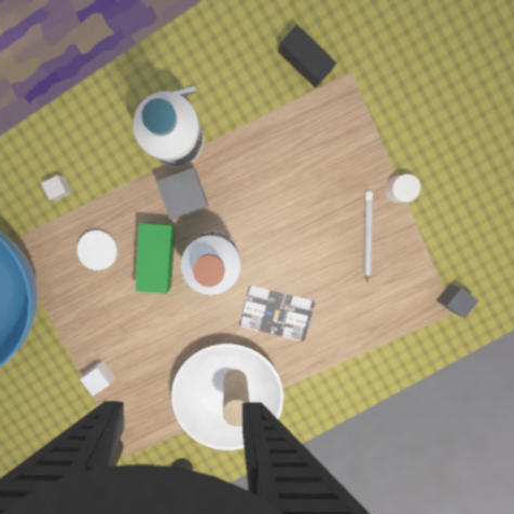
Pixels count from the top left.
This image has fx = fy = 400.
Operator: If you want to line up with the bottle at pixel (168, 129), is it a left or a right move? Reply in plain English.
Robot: Relative to the gripper, the bottle at pixel (168, 129) is on the left.
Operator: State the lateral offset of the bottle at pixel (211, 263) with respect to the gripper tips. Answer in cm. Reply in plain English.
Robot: The left-right offset of the bottle at pixel (211, 263) with respect to the end effector is 0.5 centimeters to the right.
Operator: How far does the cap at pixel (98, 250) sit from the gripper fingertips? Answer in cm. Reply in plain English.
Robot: The straight-line distance between the gripper tips and the cap at pixel (98, 250) is 39.0 centimeters.
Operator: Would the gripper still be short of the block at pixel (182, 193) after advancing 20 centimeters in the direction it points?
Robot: yes
